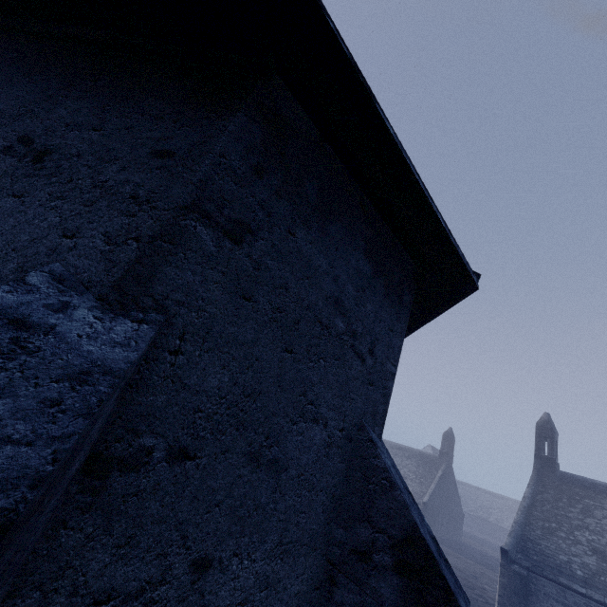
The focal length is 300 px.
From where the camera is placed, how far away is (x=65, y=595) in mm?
1433

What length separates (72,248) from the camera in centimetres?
179

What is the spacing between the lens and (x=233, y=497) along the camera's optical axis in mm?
2064

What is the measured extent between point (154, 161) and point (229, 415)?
1807mm

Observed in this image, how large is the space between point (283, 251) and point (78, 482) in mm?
1886

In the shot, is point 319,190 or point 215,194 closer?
point 215,194

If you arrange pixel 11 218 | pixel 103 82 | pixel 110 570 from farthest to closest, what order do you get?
pixel 103 82 > pixel 11 218 > pixel 110 570

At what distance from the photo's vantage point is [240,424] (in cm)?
213

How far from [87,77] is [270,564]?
163 inches

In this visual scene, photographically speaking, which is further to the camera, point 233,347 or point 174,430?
point 233,347

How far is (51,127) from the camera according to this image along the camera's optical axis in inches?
89.7

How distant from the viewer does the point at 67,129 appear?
7.42 feet

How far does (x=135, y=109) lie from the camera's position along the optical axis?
232 centimetres

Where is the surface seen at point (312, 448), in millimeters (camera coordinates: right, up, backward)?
(77, -1241, -2604)

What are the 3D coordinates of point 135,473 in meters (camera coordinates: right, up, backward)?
(-0.92, -0.93, -1.66)

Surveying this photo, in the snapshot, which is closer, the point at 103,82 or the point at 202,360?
the point at 202,360

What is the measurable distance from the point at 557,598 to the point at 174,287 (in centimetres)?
2478

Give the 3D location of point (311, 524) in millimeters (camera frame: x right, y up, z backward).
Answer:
(68, -1855, -2553)

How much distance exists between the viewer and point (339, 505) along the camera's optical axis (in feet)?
9.18

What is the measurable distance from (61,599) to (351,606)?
212 cm

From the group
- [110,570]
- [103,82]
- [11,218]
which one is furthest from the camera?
[103,82]

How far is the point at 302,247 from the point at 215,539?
2195 millimetres

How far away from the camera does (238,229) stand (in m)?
2.20
